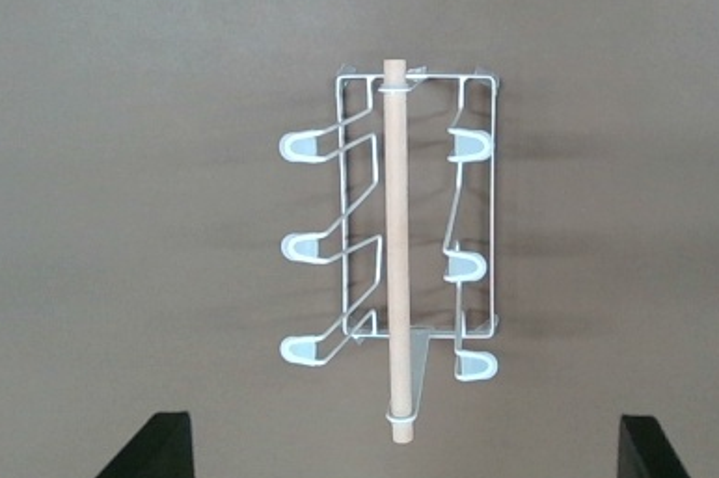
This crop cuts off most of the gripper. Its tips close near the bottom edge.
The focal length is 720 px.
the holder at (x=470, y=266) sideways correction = 2.2 centimetres to the right
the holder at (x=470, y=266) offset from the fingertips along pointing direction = 30.4 centimetres
